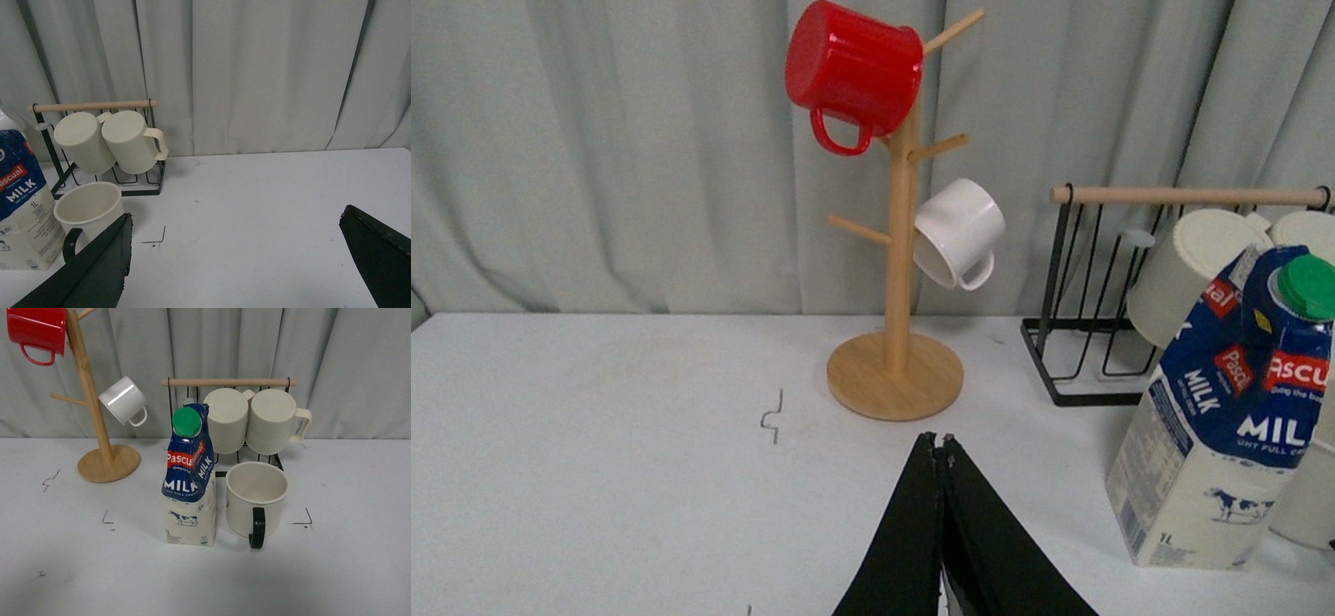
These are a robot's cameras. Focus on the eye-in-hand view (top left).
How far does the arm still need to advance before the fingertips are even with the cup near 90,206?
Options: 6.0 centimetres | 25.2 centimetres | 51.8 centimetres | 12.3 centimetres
25.2 centimetres

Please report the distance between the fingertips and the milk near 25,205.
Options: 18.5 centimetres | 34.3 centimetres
34.3 centimetres

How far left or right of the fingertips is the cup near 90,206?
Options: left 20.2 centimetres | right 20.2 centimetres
left 20.2 centimetres

